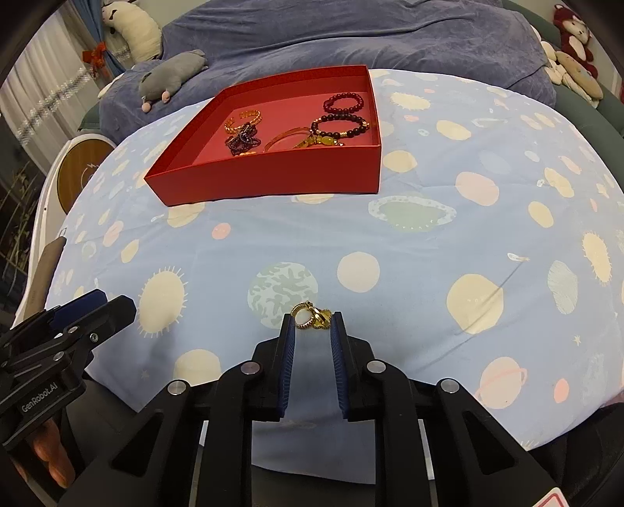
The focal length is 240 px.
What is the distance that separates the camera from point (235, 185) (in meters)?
0.210

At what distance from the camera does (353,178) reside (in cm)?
18.5

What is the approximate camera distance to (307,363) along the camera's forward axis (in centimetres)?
14.1

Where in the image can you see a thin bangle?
[284, 135]

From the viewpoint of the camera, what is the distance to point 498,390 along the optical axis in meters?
0.103

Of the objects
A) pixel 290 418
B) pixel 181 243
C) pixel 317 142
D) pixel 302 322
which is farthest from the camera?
pixel 317 142

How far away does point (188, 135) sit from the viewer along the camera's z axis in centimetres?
26.4

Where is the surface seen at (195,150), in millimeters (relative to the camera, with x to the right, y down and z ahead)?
(-165, -157, 285)

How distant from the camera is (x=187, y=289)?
0.611 ft

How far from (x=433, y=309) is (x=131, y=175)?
500mm

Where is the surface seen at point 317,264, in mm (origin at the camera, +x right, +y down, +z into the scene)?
(3, 2, 174)

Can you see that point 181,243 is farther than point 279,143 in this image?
No

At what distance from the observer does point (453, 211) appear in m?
0.174

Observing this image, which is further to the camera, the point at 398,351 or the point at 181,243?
the point at 181,243

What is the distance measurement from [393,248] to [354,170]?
0.067 metres

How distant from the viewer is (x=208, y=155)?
284 mm

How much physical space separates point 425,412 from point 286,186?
0.632 feet

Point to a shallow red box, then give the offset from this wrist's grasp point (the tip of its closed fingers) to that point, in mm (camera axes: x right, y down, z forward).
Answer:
(273,179), offset (-35, -108, 70)

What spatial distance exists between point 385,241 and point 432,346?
0.082m
